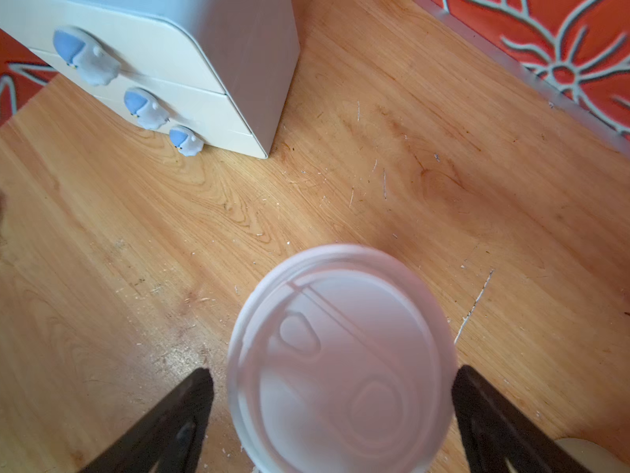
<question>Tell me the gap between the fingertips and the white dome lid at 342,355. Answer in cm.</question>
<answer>The white dome lid at 342,355 lies roughly 1.0 cm from the fingertips.</answer>
